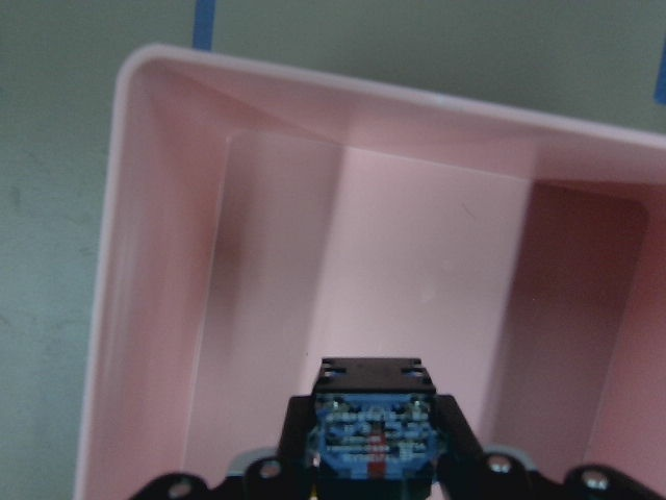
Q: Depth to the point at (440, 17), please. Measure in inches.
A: Approximately 9.5 in.
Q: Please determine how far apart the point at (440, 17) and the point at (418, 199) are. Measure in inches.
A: Approximately 3.6 in.
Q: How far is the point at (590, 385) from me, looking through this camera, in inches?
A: Approximately 10.1 in.
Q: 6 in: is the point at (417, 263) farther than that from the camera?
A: Yes.
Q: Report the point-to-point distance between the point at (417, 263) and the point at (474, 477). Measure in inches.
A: Approximately 5.9 in.
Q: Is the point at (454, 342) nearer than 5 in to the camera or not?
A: No.
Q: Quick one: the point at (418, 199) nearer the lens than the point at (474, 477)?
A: No.
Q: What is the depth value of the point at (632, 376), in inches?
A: Approximately 9.6 in.
